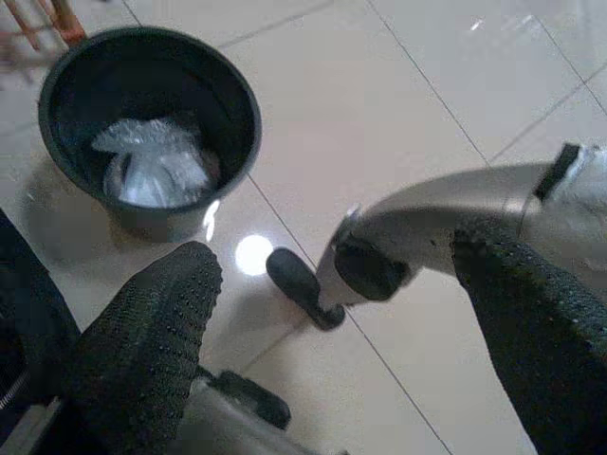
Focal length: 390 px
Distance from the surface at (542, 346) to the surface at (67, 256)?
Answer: ~26.5 inches
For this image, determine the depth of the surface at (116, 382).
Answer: ~2.3 inches
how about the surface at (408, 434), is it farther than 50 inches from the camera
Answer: no
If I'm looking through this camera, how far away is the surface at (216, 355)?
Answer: ~24.9 inches
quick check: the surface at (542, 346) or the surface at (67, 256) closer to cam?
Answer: the surface at (542, 346)
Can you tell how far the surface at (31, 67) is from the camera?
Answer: ~24.5 inches
